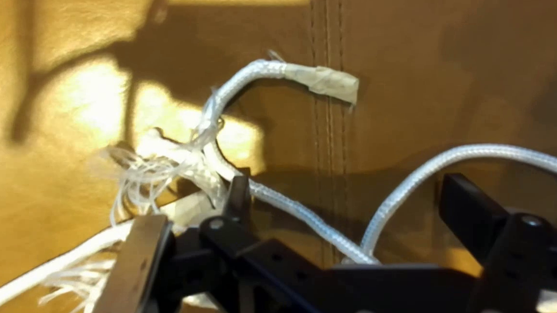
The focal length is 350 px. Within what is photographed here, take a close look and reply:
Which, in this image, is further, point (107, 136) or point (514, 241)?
point (107, 136)

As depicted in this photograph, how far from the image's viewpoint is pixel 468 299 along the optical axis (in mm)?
77

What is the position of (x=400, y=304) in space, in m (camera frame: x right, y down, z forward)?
(0.029, 0.035, 0.083)

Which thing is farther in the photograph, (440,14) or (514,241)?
(440,14)

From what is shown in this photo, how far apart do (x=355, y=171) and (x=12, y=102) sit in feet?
0.502

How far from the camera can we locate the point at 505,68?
0.481ft

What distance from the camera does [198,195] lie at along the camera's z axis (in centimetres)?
16.0

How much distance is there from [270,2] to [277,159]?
2.64 inches

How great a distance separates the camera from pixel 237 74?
5.93 inches

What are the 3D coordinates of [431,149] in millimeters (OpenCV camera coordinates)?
(67, -3, 153)

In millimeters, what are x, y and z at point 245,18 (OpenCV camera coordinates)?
(-14, -58, 149)

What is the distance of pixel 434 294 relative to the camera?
0.086 m

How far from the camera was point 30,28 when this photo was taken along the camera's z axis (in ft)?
0.496

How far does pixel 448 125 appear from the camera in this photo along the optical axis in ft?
0.497

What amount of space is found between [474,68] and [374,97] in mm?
43

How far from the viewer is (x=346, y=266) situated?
100 mm

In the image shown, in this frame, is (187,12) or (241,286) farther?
(187,12)

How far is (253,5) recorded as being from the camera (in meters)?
0.148

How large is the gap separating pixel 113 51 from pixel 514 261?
0.161m

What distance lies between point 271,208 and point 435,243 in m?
0.076

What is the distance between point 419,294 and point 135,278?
71 millimetres
